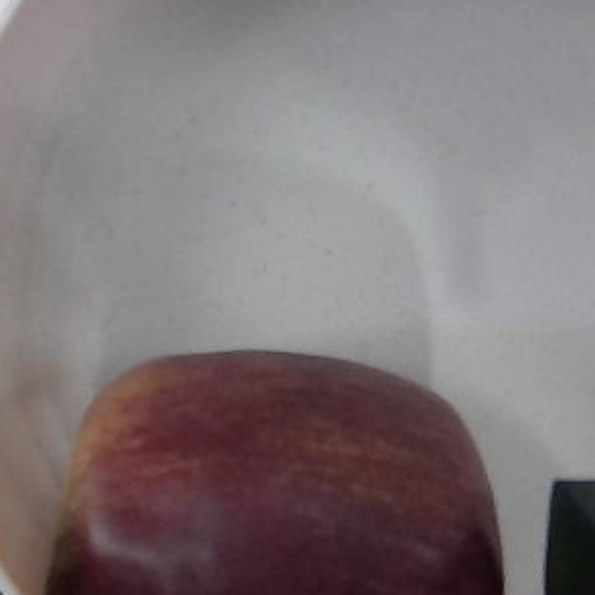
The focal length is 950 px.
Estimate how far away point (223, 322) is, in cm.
18.6
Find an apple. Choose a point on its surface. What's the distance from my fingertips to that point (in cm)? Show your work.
Where the fingertips would meet: at (260, 505), depth ≈ 15.9 cm
Apple: at (268, 563), depth ≈ 12.6 cm
Ahead = object depth - fingertip depth = 12.6 - 15.9 = -3.3 cm
Right of the fingertips ≈ -0.1 cm
Down from the fingertips ≈ 0.0 cm
Distance = √(ahead² + right² + down²) = √((-3.3)² + (-0.1)² + 0.0²) = 3.3 cm
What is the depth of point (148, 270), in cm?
18.2
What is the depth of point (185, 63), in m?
0.170
